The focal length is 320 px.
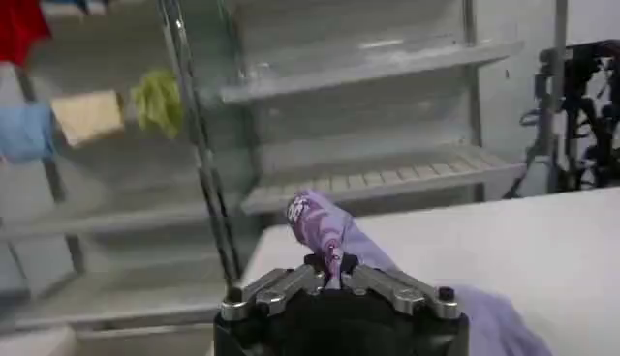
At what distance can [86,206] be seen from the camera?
1323 mm

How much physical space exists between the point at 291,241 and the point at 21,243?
167.4cm

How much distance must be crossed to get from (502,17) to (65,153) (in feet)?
6.387

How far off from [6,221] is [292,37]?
1.587 metres

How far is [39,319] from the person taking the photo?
1.233 m

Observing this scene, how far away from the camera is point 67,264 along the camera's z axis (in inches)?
60.53

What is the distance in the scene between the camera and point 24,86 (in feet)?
4.574

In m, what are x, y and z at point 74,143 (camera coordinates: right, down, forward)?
(-0.775, -0.126, 1.036)

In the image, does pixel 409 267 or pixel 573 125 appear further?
pixel 573 125

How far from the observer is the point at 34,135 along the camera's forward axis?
3.389ft

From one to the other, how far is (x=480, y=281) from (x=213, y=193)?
2.440ft

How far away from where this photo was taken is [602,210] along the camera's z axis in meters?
0.529

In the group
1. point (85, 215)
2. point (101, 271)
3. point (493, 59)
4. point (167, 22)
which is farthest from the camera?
point (101, 271)

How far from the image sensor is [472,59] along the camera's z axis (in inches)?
36.53

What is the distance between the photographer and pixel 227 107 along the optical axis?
1.112 metres

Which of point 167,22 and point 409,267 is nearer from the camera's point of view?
point 409,267

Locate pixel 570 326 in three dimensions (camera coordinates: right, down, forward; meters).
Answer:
(0.264, 0.147, 0.323)
